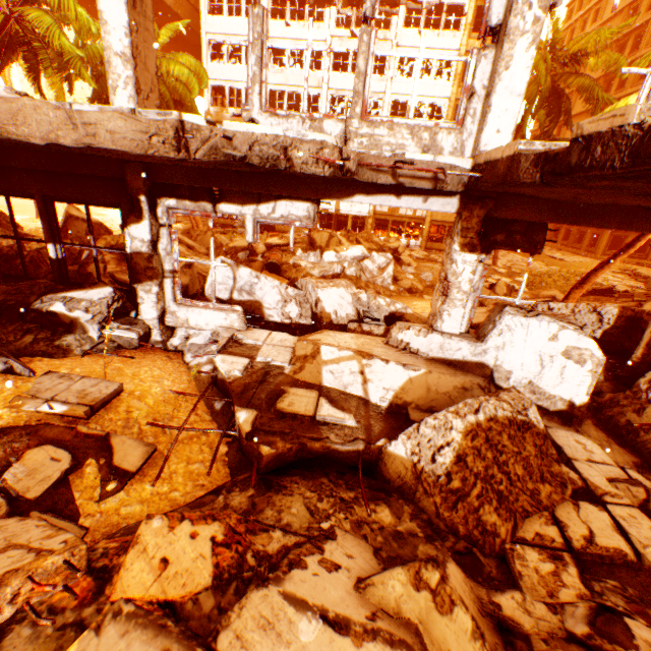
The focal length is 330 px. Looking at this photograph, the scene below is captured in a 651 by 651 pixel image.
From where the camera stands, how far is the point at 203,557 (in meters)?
2.36

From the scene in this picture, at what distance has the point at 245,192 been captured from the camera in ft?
16.2

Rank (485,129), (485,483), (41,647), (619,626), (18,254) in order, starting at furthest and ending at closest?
(18,254), (485,129), (485,483), (619,626), (41,647)

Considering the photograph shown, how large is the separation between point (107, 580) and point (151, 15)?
650cm

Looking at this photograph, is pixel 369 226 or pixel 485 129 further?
pixel 369 226

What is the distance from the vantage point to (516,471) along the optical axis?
120 inches

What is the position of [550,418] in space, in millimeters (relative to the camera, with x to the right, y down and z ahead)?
(3150, 1301, 4551)

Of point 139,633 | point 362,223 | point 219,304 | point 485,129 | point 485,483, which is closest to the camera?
point 139,633

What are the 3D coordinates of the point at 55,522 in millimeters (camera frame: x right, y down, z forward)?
(-2350, 1712, 2832)

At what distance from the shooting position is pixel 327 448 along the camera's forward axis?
11.8 ft

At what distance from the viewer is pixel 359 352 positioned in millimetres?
4961

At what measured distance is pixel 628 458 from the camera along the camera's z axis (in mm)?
4457

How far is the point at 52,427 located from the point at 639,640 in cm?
526

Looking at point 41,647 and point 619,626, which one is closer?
point 41,647

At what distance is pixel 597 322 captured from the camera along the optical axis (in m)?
5.77

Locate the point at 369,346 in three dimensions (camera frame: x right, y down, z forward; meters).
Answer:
(0.73, 0.35, 5.40)

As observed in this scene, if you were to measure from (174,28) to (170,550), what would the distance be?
976 inches

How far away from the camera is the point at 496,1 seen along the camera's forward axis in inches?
151

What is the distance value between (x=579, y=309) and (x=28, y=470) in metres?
8.18

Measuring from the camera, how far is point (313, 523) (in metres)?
2.79

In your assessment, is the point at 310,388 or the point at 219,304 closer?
the point at 310,388

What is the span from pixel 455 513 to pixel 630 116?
2.98 meters

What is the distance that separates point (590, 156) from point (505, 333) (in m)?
2.99
